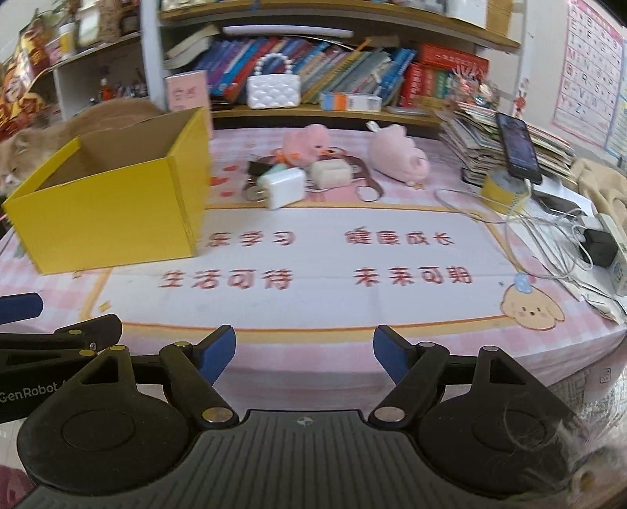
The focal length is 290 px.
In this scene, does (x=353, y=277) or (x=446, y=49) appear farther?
(x=446, y=49)

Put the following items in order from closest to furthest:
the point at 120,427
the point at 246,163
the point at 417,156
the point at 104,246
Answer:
the point at 120,427
the point at 104,246
the point at 417,156
the point at 246,163

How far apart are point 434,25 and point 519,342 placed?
766 millimetres

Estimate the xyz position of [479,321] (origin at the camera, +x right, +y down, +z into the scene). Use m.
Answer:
(0.174, 0.061, 0.245)

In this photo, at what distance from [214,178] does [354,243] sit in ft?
0.854

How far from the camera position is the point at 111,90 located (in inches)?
27.55

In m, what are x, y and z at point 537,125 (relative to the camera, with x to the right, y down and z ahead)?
(0.966, -0.555, 0.815)

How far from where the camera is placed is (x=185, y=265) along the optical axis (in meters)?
0.298

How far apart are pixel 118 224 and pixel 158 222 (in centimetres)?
4.6

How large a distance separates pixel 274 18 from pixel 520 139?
0.645m

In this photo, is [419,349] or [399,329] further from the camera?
[399,329]

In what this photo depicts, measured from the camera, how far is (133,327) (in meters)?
0.236

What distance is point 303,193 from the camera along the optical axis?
38.6 cm

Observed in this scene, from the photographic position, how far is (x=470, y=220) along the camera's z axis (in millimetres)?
374

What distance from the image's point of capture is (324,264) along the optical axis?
0.302 m

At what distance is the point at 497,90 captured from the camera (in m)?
0.581

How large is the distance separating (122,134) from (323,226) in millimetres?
354

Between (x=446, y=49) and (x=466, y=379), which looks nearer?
(x=466, y=379)

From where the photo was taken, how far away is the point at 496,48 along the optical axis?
529 millimetres

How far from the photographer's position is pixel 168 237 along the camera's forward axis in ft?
0.923

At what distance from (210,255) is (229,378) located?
147 mm

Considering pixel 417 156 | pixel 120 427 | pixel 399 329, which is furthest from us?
pixel 417 156

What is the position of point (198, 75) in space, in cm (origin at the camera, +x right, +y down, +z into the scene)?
(-21.2, -37.7, 48.4)
